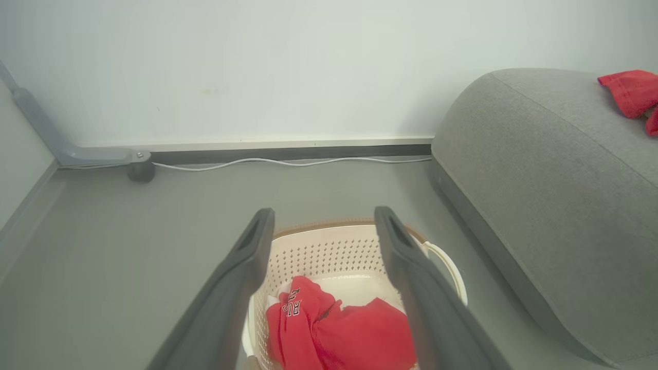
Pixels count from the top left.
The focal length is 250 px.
Query: What depth does the camera see the spot at (562, 176) at?
A: 67.0 centimetres
B: 117.1 centimetres
C: 38.3 centimetres
Result: C
Query: What's the range from the camera to the spot at (89, 67)?
A: 11.0 centimetres
B: 51.0 centimetres
C: 109.5 centimetres
D: 23.7 centimetres
Result: B
Query: The spot at (312, 303) or the spot at (81, 196), which one's closer?
A: the spot at (81, 196)
B: the spot at (312, 303)
Result: B
Query: What's the range from the camera to the spot at (547, 302)?
A: 84.4 centimetres
B: 41.3 centimetres
Result: B
Query: Is the spot at (213, 252) more distant from the camera than 80 centimetres?
A: Yes
B: No
Result: B
Query: Report the depth value at the spot at (90, 46).
A: 13.9 centimetres
B: 25.9 centimetres
C: 48.2 centimetres
D: 90.0 centimetres
Result: C
Query: Distance, the spot at (213, 252) to the spot at (312, 303)?
A: 12.5 centimetres
B: 5.7 centimetres
C: 2.7 centimetres
D: 27.0 centimetres
Result: D
Query: The spot at (81, 196) and the spot at (562, 176): distance?
A: 103.7 centimetres
B: 156.2 centimetres
C: 68.9 centimetres
D: 235.3 centimetres
Result: A
